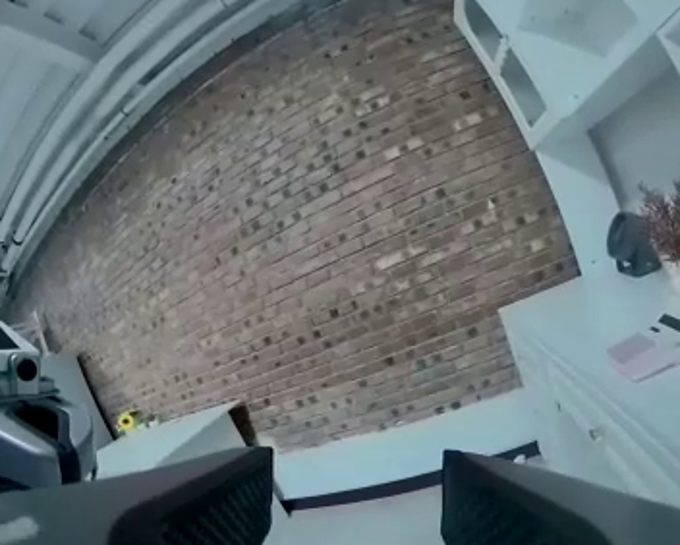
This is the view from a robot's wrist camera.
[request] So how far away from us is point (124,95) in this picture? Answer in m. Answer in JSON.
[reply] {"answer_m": 1.37}
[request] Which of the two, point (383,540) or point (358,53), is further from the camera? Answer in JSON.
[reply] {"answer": "point (358,53)"}
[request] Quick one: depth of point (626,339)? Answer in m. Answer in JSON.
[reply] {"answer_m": 0.39}
